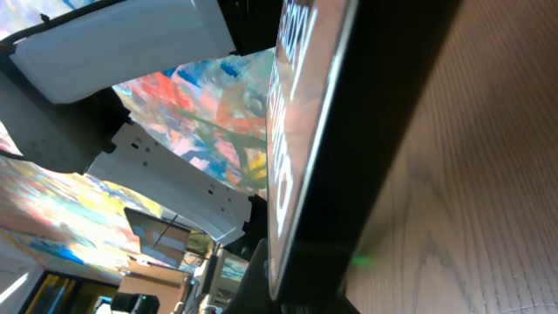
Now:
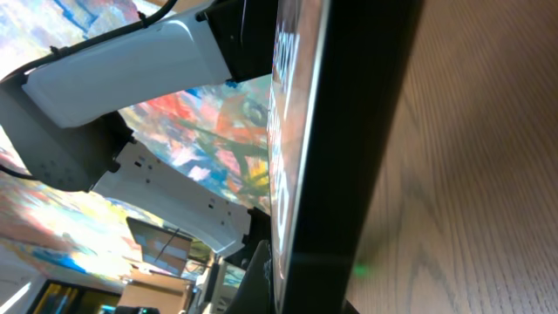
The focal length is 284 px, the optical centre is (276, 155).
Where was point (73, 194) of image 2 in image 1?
[71, 185]
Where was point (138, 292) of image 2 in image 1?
[135, 283]
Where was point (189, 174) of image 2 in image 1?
[188, 162]
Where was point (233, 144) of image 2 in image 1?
[232, 135]
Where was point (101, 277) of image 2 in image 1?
[99, 268]
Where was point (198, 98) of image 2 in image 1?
[198, 87]
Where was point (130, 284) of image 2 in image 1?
[127, 276]
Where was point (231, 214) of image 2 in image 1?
[231, 200]
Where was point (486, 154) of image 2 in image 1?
[501, 137]
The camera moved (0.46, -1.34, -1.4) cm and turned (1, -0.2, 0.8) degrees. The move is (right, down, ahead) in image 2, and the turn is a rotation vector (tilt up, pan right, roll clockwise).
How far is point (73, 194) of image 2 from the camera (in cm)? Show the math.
In image 1: (71, 185)
Lens distortion: small
Corrected for the turn = (71, 185) rotated by (-1, 0.2, -0.8) degrees = (73, 193)
Disparity in y = 193 − 194 = -1 px, too small to triangulate
Depth ≈ 189.1 cm
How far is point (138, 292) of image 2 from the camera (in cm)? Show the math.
In image 1: (135, 283)
Lens distortion: small
Corrected for the turn = (135, 283) rotated by (-1, 0.2, -0.8) degrees = (137, 291)
Disparity in x = 137 − 138 = -1 px, too small to triangulate
Depth ≈ 338.3 cm
